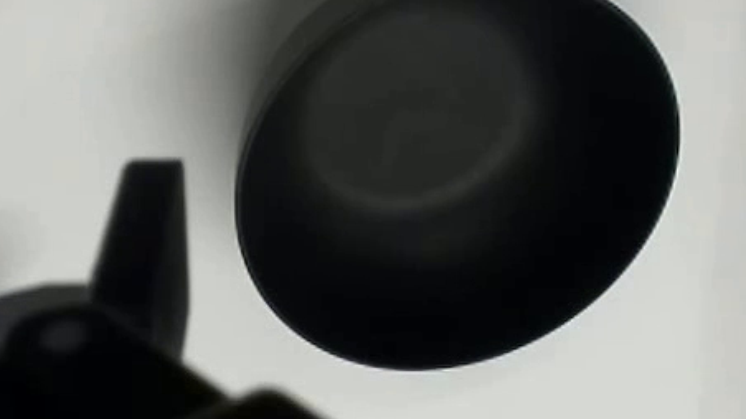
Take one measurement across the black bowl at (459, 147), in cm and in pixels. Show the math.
Physical size ~ 15.1 cm
Edge pixels: (259, 103), (649, 233)
Size in pixels = sqrt((649 - 259)**2 + (233 - 103)**2) = 411 px
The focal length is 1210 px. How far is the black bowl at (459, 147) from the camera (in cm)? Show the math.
Distance from the camera = focal length * physical size / size in pixels = 1210 * 15.1 / 411 = 44.5 cm
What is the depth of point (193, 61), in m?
0.448
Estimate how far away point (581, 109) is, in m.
0.455
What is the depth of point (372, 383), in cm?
53.6
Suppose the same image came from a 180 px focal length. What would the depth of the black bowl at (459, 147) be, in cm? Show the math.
Distance from the camera = focal length * physical size / size in pixels = 180 * 15.1 / 411 = 6.6 cm
